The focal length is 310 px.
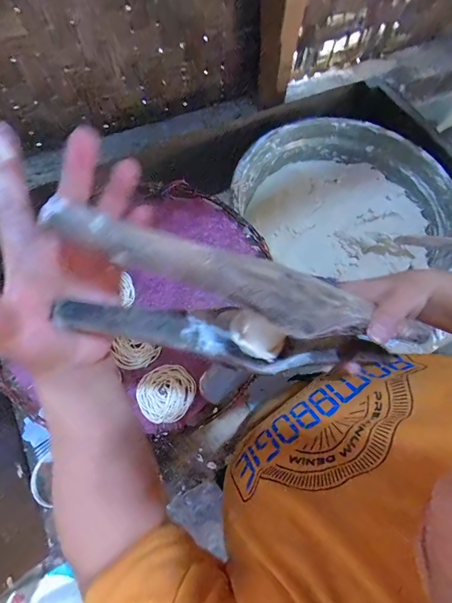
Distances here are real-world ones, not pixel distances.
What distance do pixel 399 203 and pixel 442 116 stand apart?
548mm

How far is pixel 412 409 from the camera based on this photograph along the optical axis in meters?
0.258

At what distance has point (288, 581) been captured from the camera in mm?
191

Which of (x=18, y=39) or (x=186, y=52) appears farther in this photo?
(x=186, y=52)

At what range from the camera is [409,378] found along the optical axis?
288 millimetres

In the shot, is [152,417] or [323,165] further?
[323,165]

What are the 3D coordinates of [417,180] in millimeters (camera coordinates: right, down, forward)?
(385, -244, 634)

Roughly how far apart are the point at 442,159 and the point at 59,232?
0.707 m

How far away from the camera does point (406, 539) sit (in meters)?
0.183

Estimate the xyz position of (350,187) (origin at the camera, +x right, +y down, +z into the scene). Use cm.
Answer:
(26.7, -24.4, 67.4)

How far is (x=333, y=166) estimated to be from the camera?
694 mm

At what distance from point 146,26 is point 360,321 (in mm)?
631

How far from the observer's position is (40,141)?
640 millimetres

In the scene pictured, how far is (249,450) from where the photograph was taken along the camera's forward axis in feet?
1.049

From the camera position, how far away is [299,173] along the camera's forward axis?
26.83 inches

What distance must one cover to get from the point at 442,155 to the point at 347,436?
60.4 cm

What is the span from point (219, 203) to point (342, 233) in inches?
10.70

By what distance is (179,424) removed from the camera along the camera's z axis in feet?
1.261

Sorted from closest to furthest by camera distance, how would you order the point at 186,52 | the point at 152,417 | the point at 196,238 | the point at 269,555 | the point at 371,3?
the point at 269,555 → the point at 152,417 → the point at 196,238 → the point at 186,52 → the point at 371,3

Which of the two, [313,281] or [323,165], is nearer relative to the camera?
[313,281]

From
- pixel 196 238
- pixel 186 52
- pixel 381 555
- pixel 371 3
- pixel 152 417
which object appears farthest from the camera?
pixel 371 3

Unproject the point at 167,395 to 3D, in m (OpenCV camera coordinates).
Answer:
(-0.073, 0.117, 0.389)
